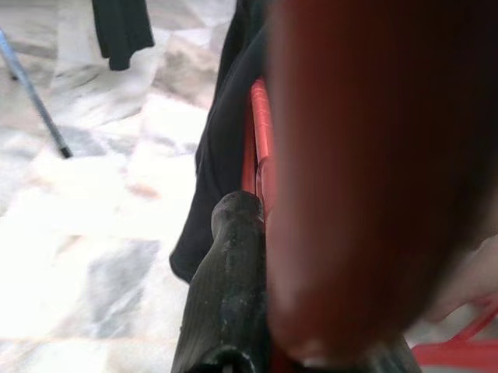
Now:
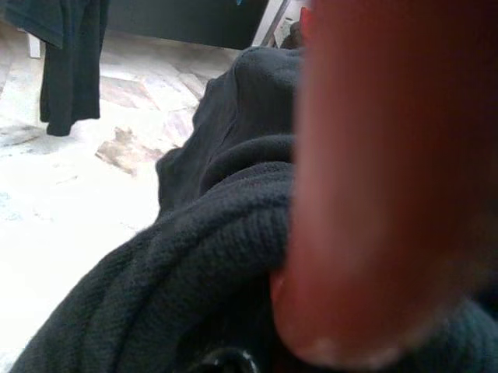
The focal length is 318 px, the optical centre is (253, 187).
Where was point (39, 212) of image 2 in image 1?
[116, 146]
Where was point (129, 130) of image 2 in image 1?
[179, 54]
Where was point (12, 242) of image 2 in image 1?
[100, 174]
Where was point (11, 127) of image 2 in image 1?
[73, 68]
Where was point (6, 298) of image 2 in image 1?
[108, 220]
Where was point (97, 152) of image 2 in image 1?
[154, 81]
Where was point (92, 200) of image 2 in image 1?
[158, 129]
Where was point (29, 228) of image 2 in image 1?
[111, 160]
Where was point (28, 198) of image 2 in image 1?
[104, 134]
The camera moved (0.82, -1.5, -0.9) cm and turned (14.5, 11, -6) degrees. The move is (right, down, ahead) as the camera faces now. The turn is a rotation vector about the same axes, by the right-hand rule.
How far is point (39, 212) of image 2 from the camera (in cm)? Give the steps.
Match in image 1: (116, 146)
Lens distortion: small
Corrected for the turn = (116, 146) rotated by (-14.5, -11, 6) degrees = (39, 208)
Parallax in y = 208 − 212 = -4 px, too small to triangulate
Depth ≈ 86.1 cm
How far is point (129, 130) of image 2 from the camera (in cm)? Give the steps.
Match in image 1: (179, 54)
Lens distortion: small
Corrected for the turn = (179, 54) rotated by (-14.5, -11, 6) degrees = (129, 126)
Parallax in y = 126 − 130 = -4 px, too small to triangulate
Depth ≈ 123.5 cm
